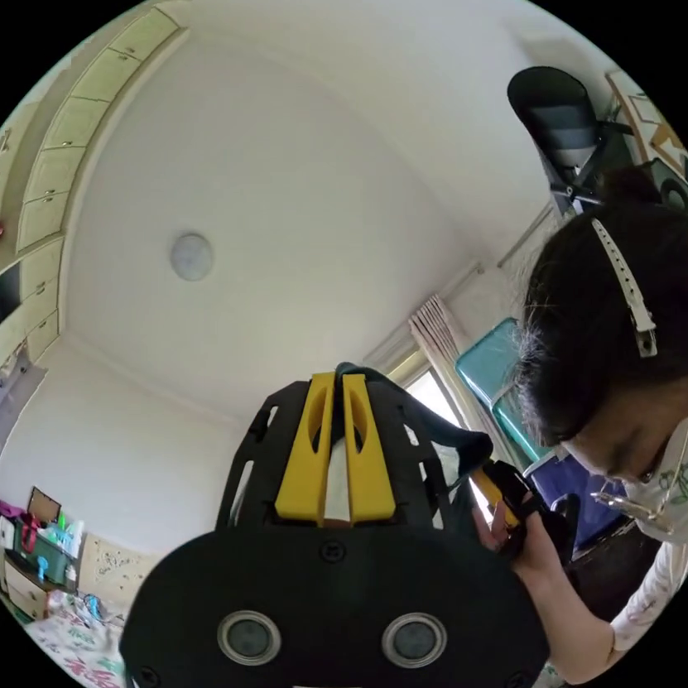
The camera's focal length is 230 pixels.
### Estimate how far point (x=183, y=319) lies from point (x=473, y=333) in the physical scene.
365.1 cm.

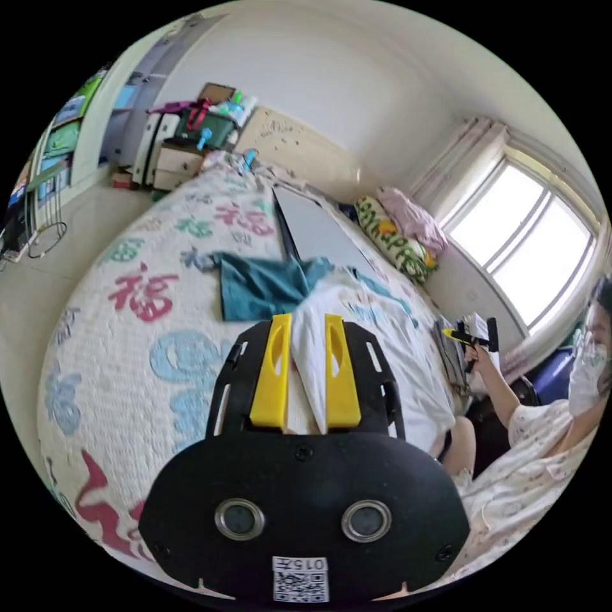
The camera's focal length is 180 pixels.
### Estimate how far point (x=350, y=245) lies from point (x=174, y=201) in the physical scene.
120.1 cm.

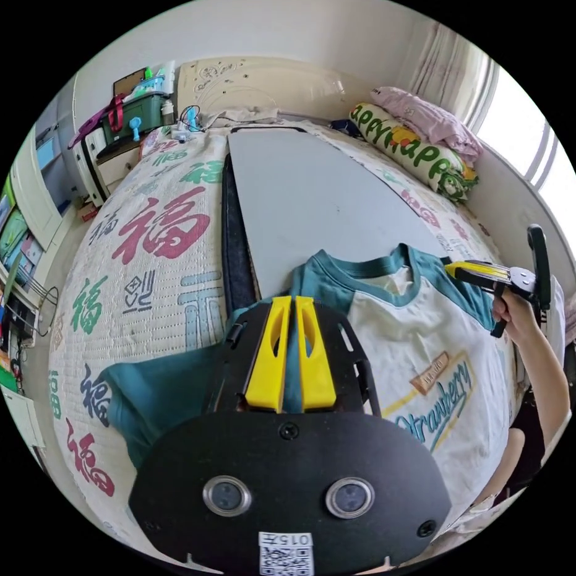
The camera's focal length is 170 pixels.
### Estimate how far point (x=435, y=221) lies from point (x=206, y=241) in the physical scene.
98.7 cm.

